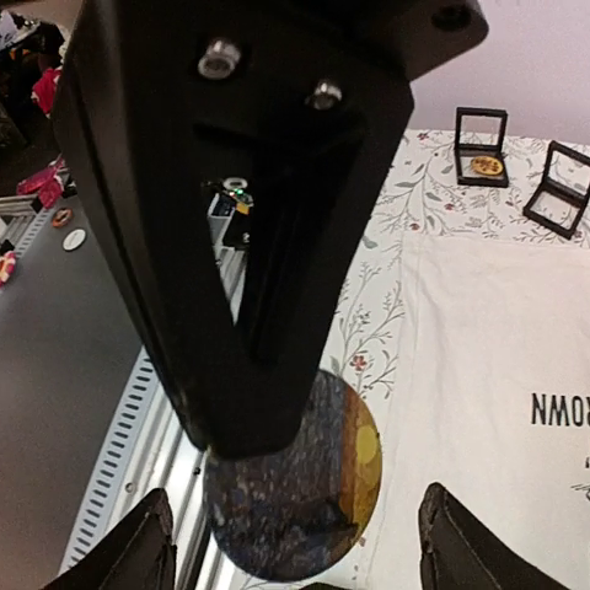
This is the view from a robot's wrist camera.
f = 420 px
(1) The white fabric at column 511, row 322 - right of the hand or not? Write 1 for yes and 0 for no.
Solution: 1
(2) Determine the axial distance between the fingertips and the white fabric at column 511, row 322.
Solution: The white fabric at column 511, row 322: 26.8 centimeters.
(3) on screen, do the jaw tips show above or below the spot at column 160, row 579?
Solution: In the 2D image, the jaw tips are above the spot at column 160, row 579.
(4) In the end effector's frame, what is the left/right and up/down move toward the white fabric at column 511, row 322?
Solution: It's 22.0 centimeters right and 9.7 centimeters down.
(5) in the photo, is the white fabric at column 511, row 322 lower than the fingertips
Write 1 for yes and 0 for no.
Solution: 0.
